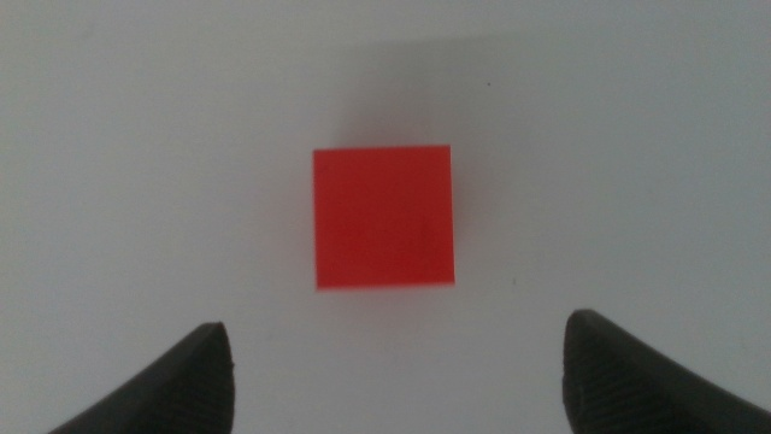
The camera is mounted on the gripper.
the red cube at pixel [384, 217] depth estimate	193 mm
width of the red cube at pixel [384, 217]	49 mm
